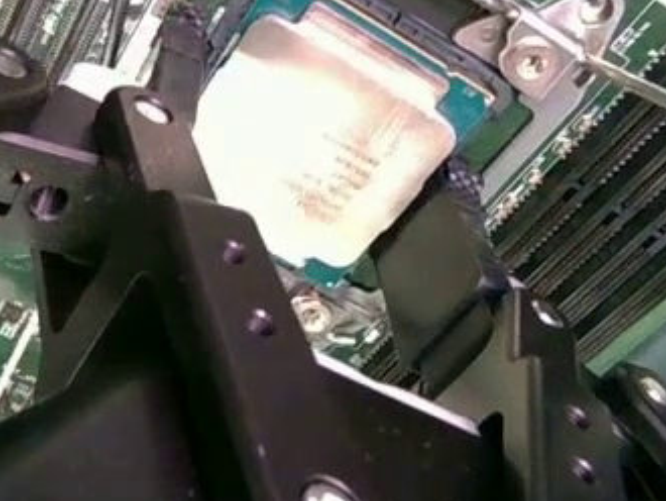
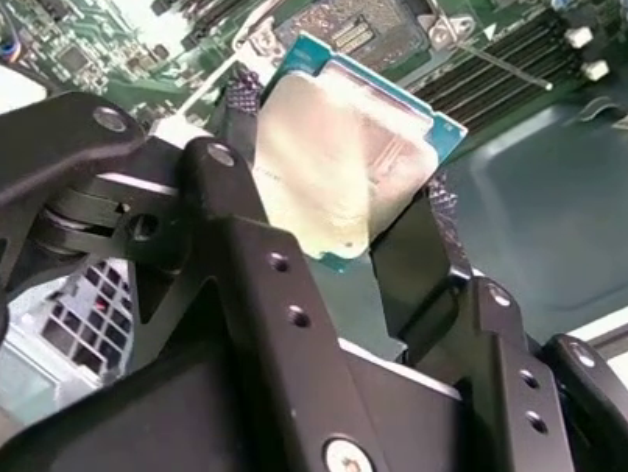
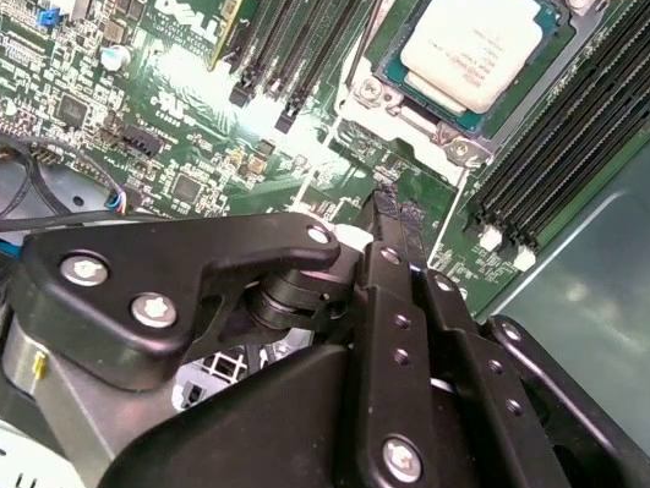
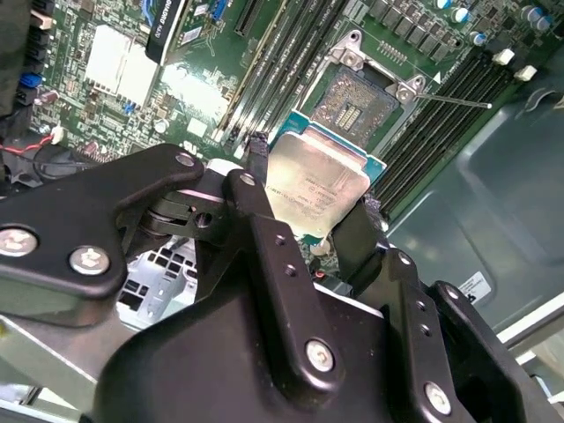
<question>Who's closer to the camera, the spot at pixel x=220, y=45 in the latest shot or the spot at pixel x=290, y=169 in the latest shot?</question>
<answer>the spot at pixel x=290, y=169 in the latest shot</answer>
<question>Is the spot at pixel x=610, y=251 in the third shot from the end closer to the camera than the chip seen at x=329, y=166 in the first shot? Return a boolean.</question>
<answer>false</answer>
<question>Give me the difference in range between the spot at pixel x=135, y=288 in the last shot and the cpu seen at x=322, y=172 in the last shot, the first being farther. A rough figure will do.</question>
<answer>roughly 16 cm</answer>
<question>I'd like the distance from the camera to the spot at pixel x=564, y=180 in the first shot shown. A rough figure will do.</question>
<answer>roughly 16 cm</answer>
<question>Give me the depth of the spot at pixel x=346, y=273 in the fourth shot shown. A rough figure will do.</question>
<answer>roughly 14 cm</answer>
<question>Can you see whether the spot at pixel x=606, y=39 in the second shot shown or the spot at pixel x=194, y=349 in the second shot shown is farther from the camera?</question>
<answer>the spot at pixel x=606, y=39 in the second shot shown</answer>
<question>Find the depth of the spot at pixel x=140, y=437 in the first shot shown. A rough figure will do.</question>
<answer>roughly 7 cm</answer>
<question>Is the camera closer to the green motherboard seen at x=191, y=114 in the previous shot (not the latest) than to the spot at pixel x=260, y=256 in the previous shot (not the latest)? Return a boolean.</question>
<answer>false</answer>
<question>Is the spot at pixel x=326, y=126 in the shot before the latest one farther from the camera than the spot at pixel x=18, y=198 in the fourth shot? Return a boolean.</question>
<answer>true</answer>
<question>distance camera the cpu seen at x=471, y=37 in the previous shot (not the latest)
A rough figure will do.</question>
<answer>roughly 18 cm</answer>
